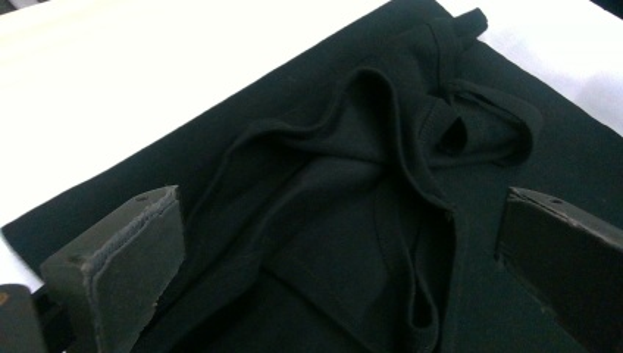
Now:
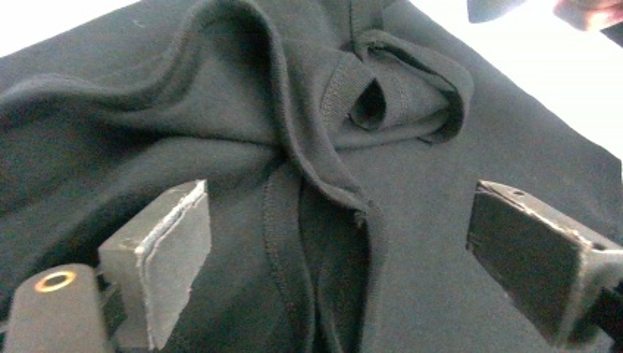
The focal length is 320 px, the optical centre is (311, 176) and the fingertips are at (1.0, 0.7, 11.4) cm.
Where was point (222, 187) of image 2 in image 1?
[348, 191]
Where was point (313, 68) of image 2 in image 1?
[415, 110]
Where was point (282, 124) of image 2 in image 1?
[394, 149]
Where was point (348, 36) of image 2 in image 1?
[436, 81]
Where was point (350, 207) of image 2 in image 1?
[442, 207]
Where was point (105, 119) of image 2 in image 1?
[290, 145]
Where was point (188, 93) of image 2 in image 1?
[337, 128]
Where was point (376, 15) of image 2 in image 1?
[457, 62]
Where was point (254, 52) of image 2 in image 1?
[376, 98]
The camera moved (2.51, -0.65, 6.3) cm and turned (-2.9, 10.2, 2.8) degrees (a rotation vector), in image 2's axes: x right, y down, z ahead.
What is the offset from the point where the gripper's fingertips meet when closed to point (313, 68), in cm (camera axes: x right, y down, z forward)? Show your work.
In image 1: (415, 110)
Lens distortion: small
Corrected for the turn = (415, 110) rotated by (2.9, -10.2, -2.8) degrees = (352, 92)
Shift in x = 352 - 313 = 39 px
Pixels from centre = 352 - 311 = 41 px
Depth = (focal length × move right - pixels from centre × move ahead) / shift = (320 × 2.51 - 41 × 6.3) / 39 = (803.2 - 258.3) / 39 = 544.9 / 39 = 14.0 cm
Right of the camera = (x - centre x) × depth / focal length = (313 - 311) × 14.0 / 320 = 0.1 cm
Down from the camera = (y - centre y) × depth / focal length = (68 - 176) × 14.0 / 320 = -4.7 cm
Offset = (right, down, depth) - fingertips = (0.1, -4.7, 14.0) - (1.0, 0.7, 11.4) = (-0.9, -5.4, 2.6) cm
Between the fingers? no
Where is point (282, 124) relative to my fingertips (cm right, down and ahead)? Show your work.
In image 1: (394, 149)
Lens distortion: small
Corrected for the turn = (394, 149) rotated by (2.9, -10.2, -2.8) degrees = (334, 131)
Shift in x = 334 - 282 = 52 px
Pixels from centre = 334 - 311 = 23 px
Depth = (focal length × move right - pixels from centre × move ahead) / shift = (320 × 2.51 - 23 × 6.3) / 52 = (803.2 - 144.9) / 52 = 658.3 / 52 = 12.7 cm
Right of the camera = (x - centre x) × depth / focal length = (282 - 311) × 12.7 / 320 = -1.2 cm
Down from the camera = (y - centre y) × depth / focal length = (124 - 176) × 12.7 / 320 = -2.1 cm
Offset = (right, down, depth) - fingertips = (-1.2, -2.1, 12.7) - (1.0, 0.7, 11.4) = (-2.2, -2.8, 1.3) cm
Between the fingers? no
